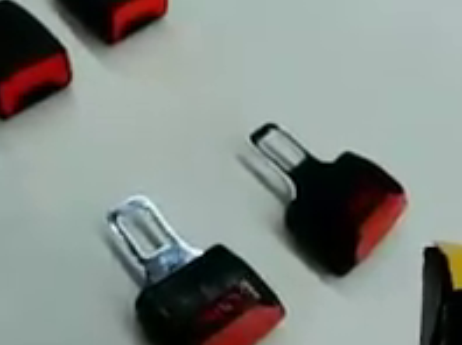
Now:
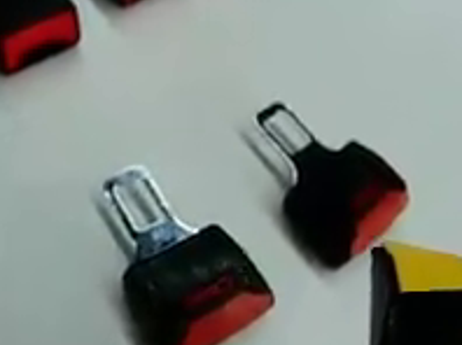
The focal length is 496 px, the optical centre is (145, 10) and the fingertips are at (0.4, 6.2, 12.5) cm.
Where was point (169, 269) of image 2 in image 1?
[179, 291]
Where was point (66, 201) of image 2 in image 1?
[71, 235]
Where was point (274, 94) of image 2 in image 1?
[265, 115]
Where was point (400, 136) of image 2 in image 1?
[394, 144]
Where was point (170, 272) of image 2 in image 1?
[181, 294]
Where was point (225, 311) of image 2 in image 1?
[238, 326]
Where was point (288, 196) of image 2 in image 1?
[288, 211]
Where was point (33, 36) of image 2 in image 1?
[26, 79]
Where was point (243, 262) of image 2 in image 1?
[251, 277]
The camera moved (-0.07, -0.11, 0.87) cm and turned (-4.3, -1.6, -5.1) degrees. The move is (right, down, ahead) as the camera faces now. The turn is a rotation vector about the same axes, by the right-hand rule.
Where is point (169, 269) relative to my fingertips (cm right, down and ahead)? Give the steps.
Match in image 1: (179, 291)
Lens distortion: too large to triangulate
Depth by eye ≈ 17.9 cm
Right of the camera ≈ 1.0 cm
Down from the camera ≈ 10.4 cm
From the fingertips = (right, down, depth) - fingertips = (1.0, 10.4, 17.9) - (0.4, 6.2, 12.5) = (0.6, 4.2, 5.4) cm
Is that point where the fingertips would close? no
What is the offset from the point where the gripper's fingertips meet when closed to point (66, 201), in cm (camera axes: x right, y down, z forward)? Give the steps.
Match in image 1: (71, 235)
Lens distortion: too large to triangulate
Depth by eye ≈ 22.2 cm
Right of the camera ≈ -3.8 cm
Down from the camera ≈ 9.1 cm
From the fingertips = (right, down, depth) - fingertips = (-3.8, 9.1, 22.2) - (0.4, 6.2, 12.5) = (-4.2, 2.9, 9.7) cm
Is that point where the fingertips would close? no
